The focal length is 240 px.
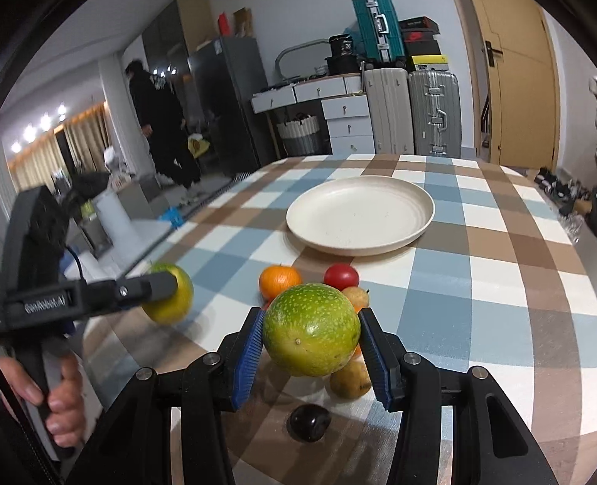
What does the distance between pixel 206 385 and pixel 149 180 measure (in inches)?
78.47

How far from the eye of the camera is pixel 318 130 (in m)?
1.849

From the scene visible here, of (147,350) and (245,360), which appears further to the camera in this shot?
(147,350)

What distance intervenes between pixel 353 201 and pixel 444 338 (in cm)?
25.1

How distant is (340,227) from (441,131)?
5.009 feet

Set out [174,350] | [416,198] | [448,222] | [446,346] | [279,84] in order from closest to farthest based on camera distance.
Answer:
[446,346]
[174,350]
[448,222]
[416,198]
[279,84]

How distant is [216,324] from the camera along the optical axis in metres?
0.223

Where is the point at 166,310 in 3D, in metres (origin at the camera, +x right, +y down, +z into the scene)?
(-0.097, 0.048, 0.149)

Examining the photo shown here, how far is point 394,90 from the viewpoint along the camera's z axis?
1278 millimetres

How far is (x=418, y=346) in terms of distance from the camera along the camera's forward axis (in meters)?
0.155

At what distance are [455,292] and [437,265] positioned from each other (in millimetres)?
41

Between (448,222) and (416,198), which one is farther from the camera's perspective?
(416,198)

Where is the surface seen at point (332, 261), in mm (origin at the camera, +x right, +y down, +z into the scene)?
(38, 21, 263)

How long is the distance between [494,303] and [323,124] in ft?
6.570

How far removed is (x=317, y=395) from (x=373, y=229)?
0.688 ft

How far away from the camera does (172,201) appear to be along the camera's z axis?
2.592 meters

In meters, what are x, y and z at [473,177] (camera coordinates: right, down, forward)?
(0.343, -0.135, 0.363)

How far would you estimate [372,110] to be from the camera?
1452 mm

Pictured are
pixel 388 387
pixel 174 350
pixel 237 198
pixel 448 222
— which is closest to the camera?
pixel 388 387

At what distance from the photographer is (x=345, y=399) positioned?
138 millimetres

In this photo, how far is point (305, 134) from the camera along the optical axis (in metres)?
1.798

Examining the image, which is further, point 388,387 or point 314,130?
point 314,130

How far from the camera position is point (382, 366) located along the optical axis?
0.229ft
